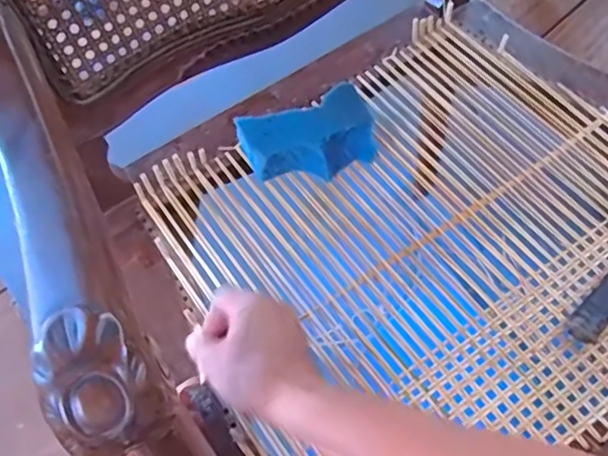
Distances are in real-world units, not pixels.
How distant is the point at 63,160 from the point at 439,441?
27.6 cm

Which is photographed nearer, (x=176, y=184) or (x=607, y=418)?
(x=607, y=418)

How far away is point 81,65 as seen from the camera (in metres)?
0.487

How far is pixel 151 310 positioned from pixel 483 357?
30.3cm

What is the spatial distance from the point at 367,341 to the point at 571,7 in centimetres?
104.4

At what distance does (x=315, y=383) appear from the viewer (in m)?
0.381

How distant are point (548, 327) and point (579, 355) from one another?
0.108 feet

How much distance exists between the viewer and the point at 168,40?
51.7 centimetres

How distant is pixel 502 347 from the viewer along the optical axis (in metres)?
0.497

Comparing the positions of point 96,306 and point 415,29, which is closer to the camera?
point 96,306

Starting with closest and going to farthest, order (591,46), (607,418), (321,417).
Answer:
1. (321,417)
2. (607,418)
3. (591,46)

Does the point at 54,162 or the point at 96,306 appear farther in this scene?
the point at 54,162

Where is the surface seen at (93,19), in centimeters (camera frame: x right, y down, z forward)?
(-17.0, -16.8, 47.0)

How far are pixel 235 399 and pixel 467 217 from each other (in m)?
0.290

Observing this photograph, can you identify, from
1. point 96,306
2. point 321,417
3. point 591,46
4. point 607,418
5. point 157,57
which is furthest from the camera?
point 591,46

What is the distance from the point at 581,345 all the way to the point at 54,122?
44.6cm

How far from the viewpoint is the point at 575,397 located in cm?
47.3

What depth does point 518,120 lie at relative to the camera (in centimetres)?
61.0

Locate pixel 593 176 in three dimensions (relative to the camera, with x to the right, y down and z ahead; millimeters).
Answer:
(292, -52, 574)

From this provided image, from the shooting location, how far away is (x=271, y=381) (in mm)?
389

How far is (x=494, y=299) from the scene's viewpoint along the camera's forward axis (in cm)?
52.1

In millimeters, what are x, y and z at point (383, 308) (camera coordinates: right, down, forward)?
(72, 73, 524)

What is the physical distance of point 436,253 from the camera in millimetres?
545
